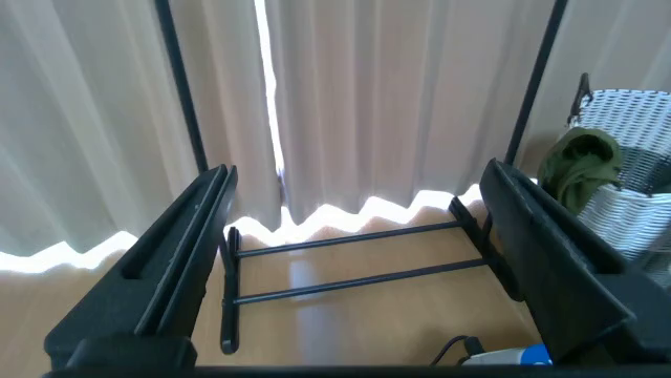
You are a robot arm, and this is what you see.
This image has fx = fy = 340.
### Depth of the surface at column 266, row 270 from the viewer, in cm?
98.2 centimeters or so.

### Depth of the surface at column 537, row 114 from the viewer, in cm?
104.7 centimeters or so.

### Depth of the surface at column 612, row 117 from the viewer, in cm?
86.7 centimeters or so.

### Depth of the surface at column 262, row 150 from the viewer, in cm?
93.5 centimeters or so.

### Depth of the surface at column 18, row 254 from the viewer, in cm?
102.8 centimeters or so.

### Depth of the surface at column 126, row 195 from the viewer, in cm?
95.7 centimeters or so.

